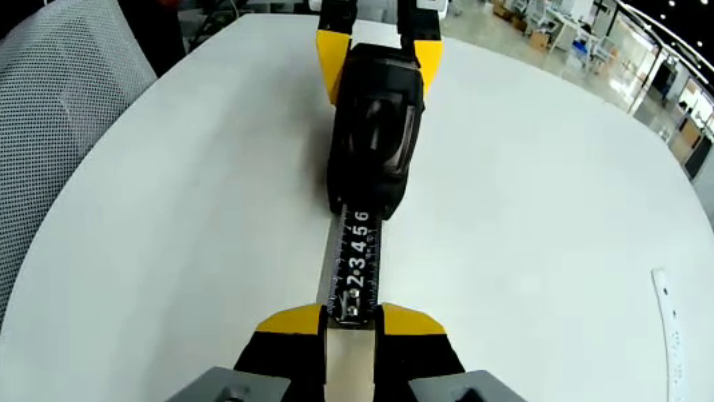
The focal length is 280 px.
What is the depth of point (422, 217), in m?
0.18
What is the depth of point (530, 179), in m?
0.22
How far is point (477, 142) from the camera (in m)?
0.24
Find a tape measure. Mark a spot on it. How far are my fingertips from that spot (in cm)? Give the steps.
Where the fingertips would meet: pixel (359, 296), depth ≈ 12.5 cm
Tape measure: pixel (352, 299), depth ≈ 12.2 cm
Forward = object depth − fingertip depth = 12.2 − 12.5 = -0.3 cm
Right of the fingertips ≈ -0.3 cm
Down from the fingertips ≈ 0.0 cm
Distance = √(forward² + right² + down²) = √((-0.3)² + (-0.3)² + 0.0²) = 0.4 cm
